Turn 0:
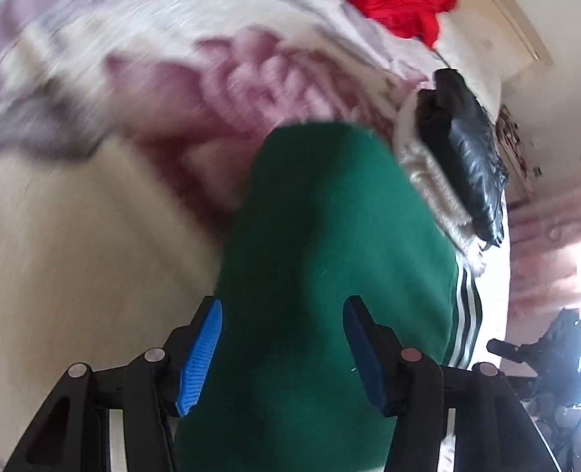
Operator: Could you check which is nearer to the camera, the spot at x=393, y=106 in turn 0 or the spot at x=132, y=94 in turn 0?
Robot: The spot at x=132, y=94 in turn 0, it seems.
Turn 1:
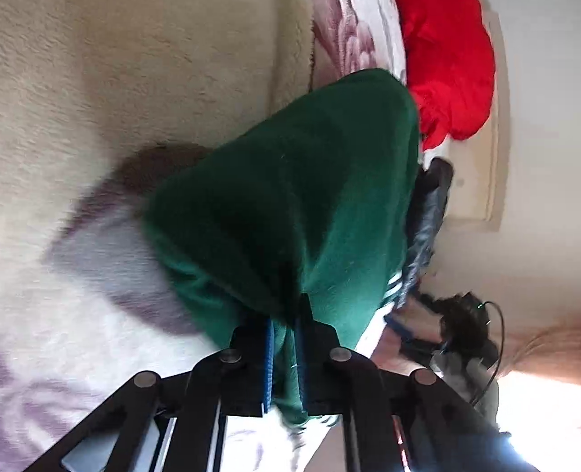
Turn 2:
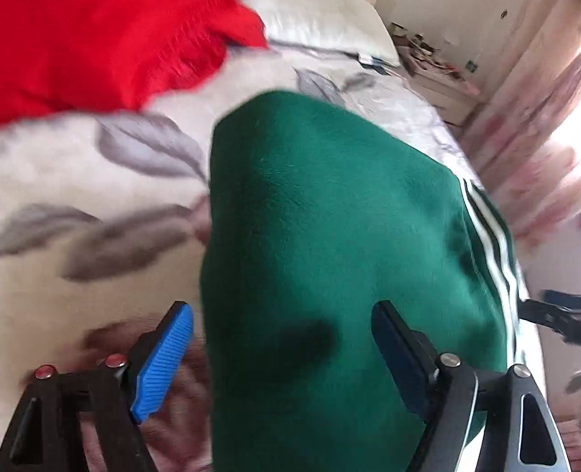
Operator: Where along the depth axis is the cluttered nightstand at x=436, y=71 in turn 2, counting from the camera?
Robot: Looks like 106.0 cm.
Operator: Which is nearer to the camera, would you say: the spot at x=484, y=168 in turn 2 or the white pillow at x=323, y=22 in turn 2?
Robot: The white pillow at x=323, y=22 in turn 2 is closer to the camera.
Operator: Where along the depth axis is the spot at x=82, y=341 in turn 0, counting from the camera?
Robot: Roughly 16.4 cm.
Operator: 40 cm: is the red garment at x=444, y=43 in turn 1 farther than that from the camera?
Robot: Yes.
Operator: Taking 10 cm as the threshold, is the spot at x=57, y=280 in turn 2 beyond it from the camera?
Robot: Yes.
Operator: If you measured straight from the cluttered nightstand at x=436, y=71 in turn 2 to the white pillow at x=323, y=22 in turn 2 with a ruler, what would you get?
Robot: About 65.5 cm, straight-line.
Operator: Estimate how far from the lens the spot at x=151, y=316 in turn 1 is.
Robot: Estimated at 15.1 cm.
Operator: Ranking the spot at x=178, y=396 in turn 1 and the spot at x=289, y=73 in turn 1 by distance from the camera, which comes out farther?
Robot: The spot at x=289, y=73 in turn 1, by depth.
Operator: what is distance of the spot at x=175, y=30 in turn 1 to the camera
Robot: That's 12.3 cm.
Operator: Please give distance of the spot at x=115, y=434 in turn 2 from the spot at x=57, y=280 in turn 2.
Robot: 18.8 cm or so.
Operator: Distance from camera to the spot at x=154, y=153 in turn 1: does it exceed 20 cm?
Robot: No.
